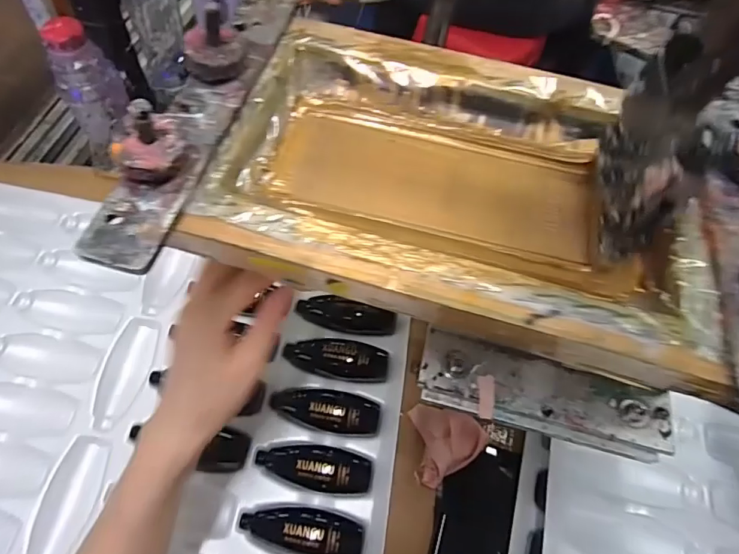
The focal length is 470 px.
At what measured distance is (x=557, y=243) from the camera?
0.239 meters

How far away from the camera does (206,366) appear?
0.283 m

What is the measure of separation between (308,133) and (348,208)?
0.187 feet

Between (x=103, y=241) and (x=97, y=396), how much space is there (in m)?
0.332

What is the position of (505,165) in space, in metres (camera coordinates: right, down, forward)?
(0.075, -0.062, 0.261)

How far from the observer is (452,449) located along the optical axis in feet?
1.438

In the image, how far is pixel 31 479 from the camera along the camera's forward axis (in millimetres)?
409

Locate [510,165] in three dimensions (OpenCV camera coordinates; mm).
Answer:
(77, -62, 261)

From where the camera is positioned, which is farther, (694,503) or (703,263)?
(694,503)

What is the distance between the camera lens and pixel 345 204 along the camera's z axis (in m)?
0.238

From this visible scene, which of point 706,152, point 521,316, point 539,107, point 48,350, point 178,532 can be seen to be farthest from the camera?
point 48,350

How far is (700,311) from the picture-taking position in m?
0.204

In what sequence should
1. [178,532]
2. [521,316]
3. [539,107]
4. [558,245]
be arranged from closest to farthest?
[521,316], [558,245], [539,107], [178,532]

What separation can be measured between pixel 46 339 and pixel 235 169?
1.257 ft

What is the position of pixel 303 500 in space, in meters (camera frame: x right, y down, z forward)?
(-0.059, 0.195, 0.422)

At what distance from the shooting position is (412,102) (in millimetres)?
269

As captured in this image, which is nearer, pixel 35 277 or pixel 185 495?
pixel 185 495

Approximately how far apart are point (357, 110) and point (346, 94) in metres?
0.011

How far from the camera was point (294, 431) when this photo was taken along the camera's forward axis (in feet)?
1.464

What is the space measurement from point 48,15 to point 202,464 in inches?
18.49

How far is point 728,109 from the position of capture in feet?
0.848

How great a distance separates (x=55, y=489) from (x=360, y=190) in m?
0.392
